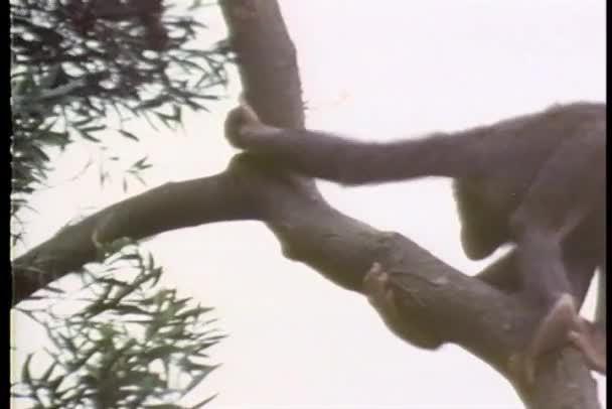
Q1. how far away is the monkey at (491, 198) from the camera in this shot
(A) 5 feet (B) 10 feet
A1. B

